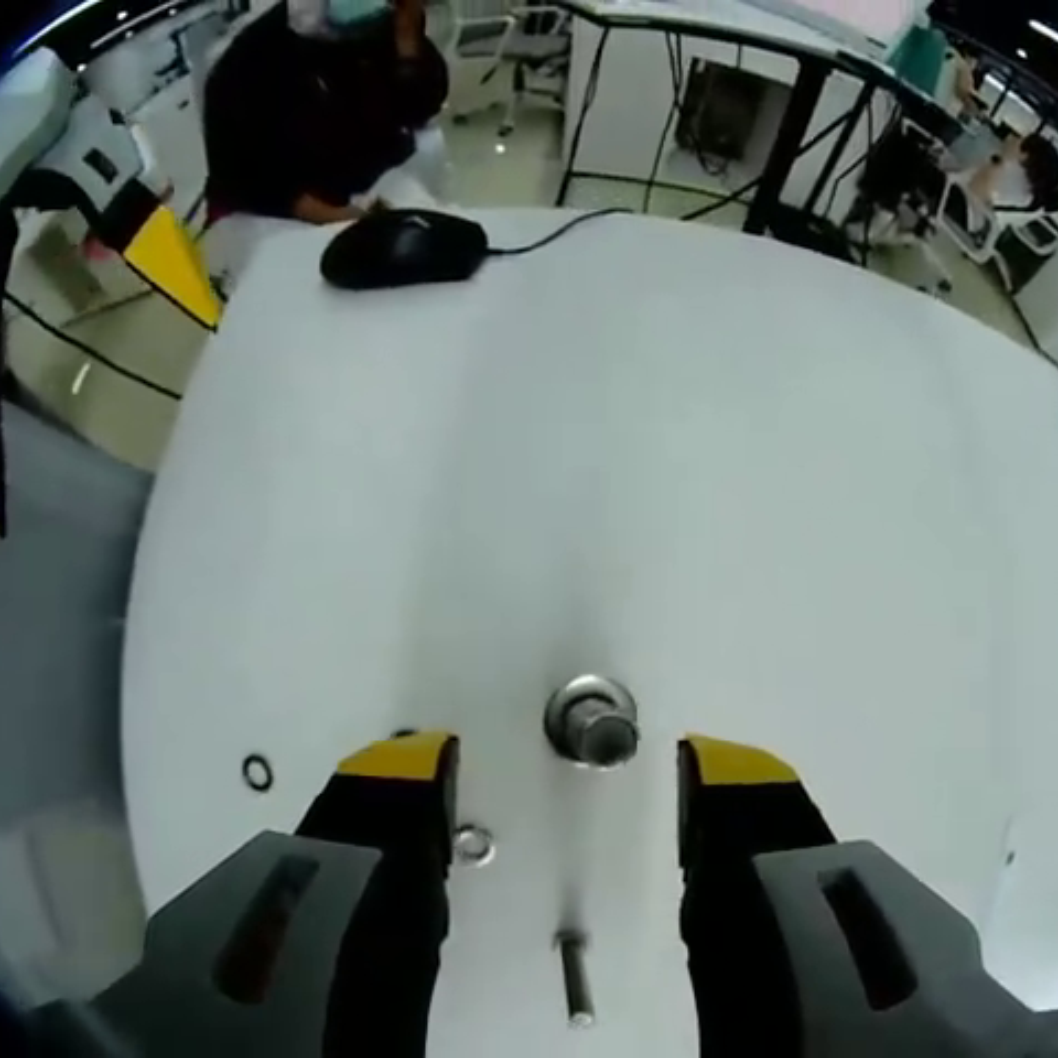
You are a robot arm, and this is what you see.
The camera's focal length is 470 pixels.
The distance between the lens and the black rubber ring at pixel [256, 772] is 0.167 m.
